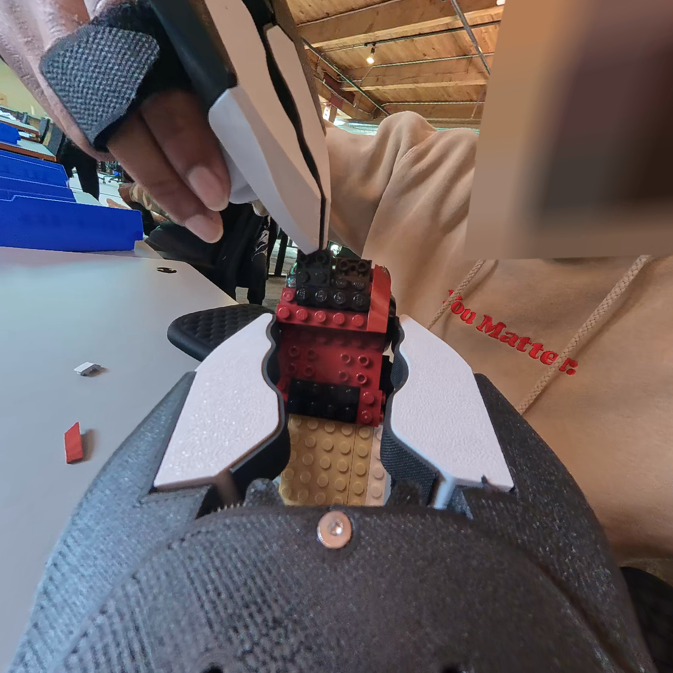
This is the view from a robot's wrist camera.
Q1. Find out if the spot at (88,667) is farther than 2.1 cm from the camera
A1. yes

Q2. The spot at (339,59) closer than the spot at (466,306)?
A2. no

Q3. Find the depth of the spot at (10,423).
A3. about 19.8 cm

Q4. Roughly how far is the spot at (466,306) from the spot at (339,59) in the actual scene?
A4. about 615.0 cm

Q5. Judge whether the spot at (259,325) lies more than 5.3 cm away from the camera.
A5. yes

Q6. How far does the spot at (638,465) lie from the point of view of this shot?
A6. about 18.8 cm

Q7. What is the depth value of the spot at (517,401)?
A7. about 23.8 cm

Q8. How far is it from the spot at (517,401) over to the spot at (259,325)?
A8. about 22.9 cm

